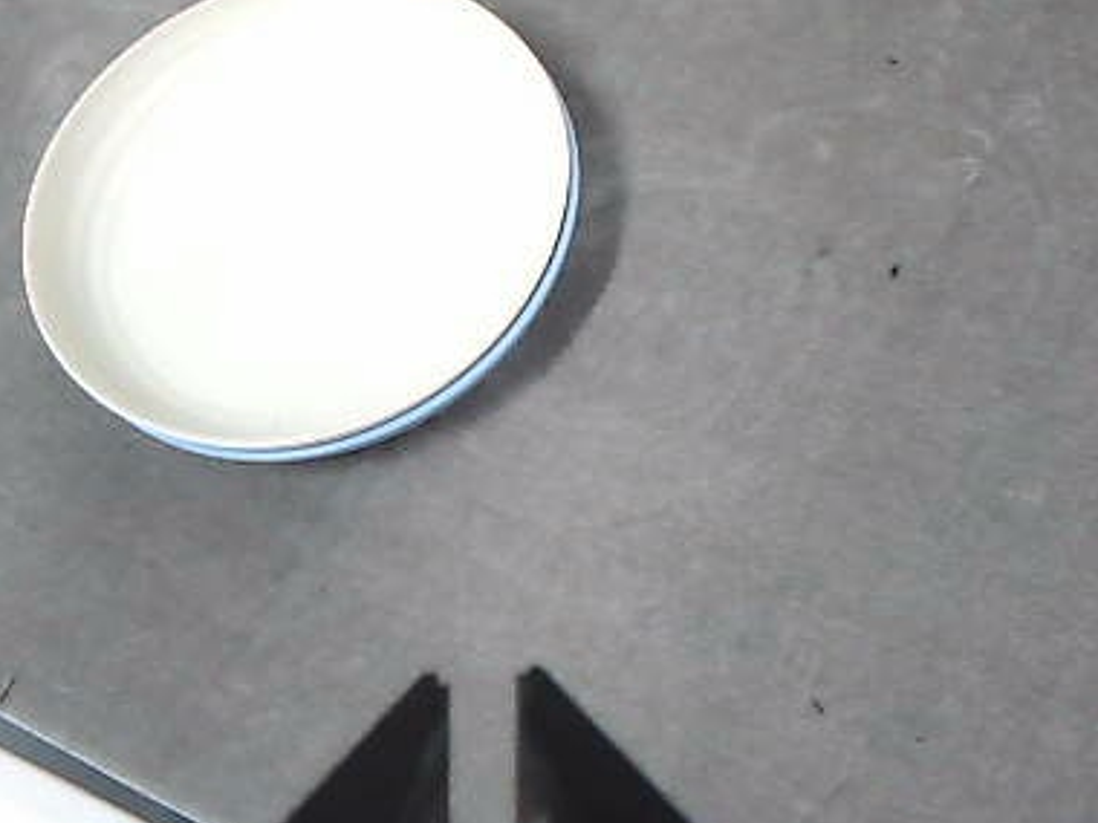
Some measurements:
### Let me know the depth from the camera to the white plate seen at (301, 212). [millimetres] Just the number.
488

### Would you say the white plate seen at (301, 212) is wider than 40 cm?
no

